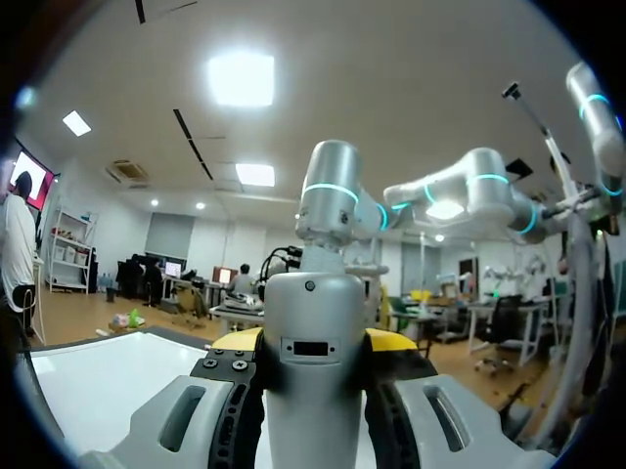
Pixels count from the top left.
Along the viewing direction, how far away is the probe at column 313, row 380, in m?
0.07 metres
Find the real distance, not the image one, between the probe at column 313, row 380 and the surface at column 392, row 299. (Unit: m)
2.43 metres
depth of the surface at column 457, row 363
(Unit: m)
1.86 metres
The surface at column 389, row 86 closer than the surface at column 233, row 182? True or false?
true
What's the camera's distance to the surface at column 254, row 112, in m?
1.82 metres
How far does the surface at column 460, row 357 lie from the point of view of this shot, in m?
2.07 metres
